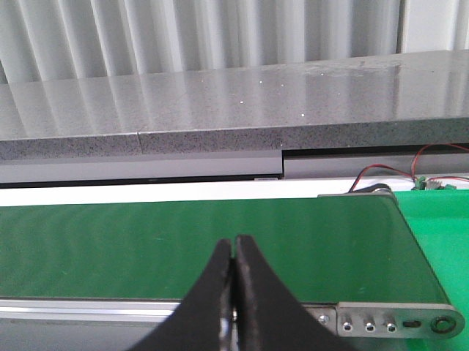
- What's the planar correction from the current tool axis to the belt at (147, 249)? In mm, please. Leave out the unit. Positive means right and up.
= [-82, -117]
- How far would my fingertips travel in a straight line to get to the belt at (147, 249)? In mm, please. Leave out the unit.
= 235
